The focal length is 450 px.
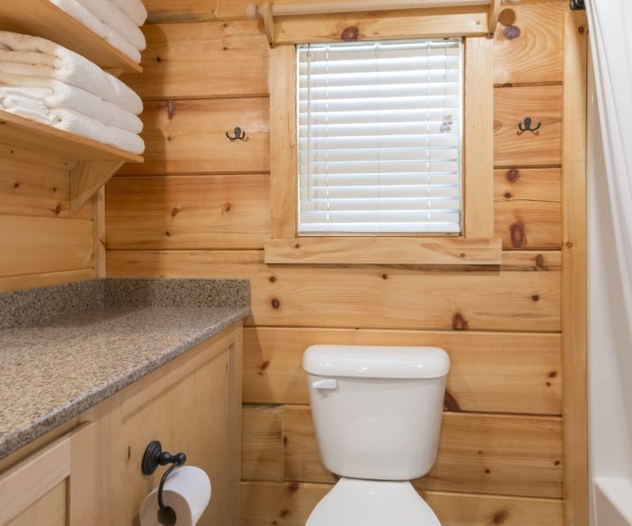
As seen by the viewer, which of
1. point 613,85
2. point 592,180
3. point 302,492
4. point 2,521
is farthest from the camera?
point 302,492

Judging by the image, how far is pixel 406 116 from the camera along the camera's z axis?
139 cm

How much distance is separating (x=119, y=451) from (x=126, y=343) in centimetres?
23

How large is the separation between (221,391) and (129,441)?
450mm

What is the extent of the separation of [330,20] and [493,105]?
58 centimetres

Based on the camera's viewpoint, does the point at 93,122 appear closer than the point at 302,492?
Yes

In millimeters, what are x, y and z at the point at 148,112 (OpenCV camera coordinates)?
(-568, -515, 1553)

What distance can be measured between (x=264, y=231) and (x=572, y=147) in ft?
3.28

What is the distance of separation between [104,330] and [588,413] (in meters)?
1.38

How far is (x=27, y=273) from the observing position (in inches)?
51.8

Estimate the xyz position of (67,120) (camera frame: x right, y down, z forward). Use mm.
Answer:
(-558, -324, 1043)

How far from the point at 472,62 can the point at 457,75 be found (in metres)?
0.06

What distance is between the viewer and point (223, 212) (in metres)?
1.53

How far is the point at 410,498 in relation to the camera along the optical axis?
1202mm

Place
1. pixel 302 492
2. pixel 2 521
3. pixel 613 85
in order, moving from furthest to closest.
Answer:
pixel 302 492
pixel 613 85
pixel 2 521

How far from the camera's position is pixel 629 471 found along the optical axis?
1315 mm

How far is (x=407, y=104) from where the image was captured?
139 centimetres

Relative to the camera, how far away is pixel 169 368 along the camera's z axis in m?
1.03

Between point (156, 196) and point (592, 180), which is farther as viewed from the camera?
point (156, 196)

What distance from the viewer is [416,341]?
4.70 ft

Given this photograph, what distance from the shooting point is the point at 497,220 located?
4.50 feet

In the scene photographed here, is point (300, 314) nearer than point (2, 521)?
No

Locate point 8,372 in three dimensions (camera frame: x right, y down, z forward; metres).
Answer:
(-0.53, 0.19, 0.84)
